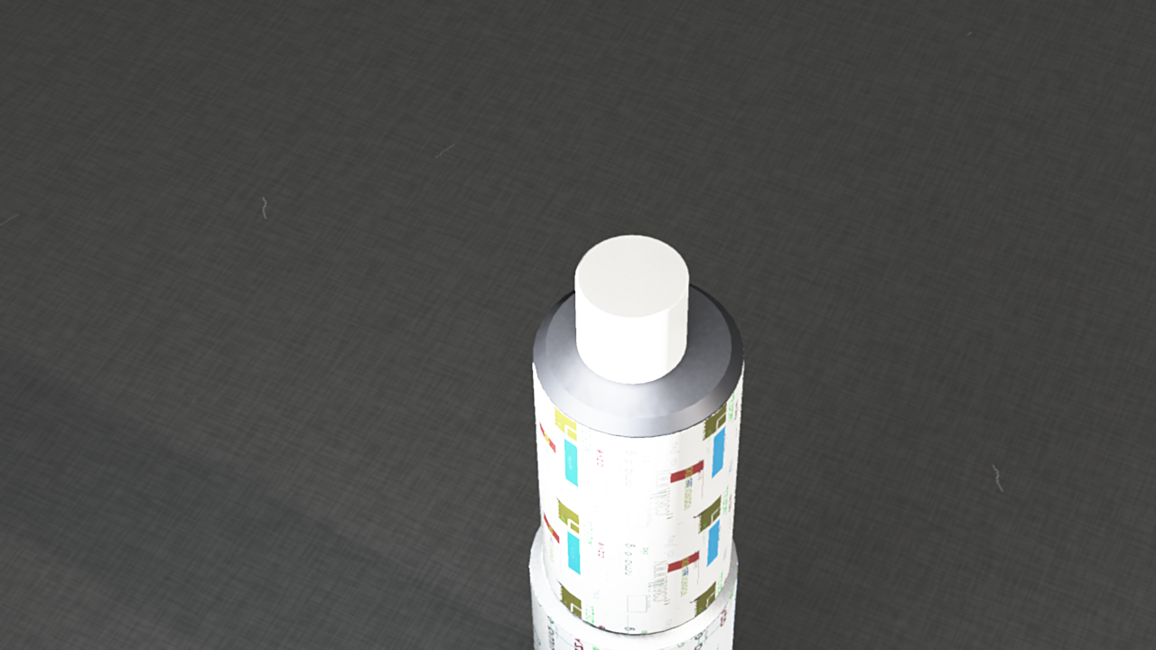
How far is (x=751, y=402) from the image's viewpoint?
105.4cm

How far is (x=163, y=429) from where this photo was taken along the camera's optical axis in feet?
3.442

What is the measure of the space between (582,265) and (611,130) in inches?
20.05

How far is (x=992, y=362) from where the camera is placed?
106.7 cm

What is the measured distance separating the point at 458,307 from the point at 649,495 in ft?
1.353

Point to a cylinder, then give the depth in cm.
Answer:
(631, 308), 65.8 cm

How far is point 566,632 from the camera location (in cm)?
77.1

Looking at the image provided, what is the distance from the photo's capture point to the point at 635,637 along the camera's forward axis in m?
0.764

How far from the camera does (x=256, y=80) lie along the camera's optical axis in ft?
3.933

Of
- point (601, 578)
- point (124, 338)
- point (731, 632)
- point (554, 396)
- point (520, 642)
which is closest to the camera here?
point (554, 396)

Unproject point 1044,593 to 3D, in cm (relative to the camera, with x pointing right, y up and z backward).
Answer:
(20.7, -11.9, -98.4)

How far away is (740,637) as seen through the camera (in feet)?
3.187

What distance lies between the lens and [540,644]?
803 millimetres

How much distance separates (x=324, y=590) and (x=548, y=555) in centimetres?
25.8

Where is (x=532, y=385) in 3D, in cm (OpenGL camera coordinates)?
(-2.2, -2.9, -106.3)

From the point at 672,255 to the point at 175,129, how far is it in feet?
1.859

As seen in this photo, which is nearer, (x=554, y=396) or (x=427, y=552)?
(x=554, y=396)

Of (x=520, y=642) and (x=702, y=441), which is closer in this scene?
(x=702, y=441)
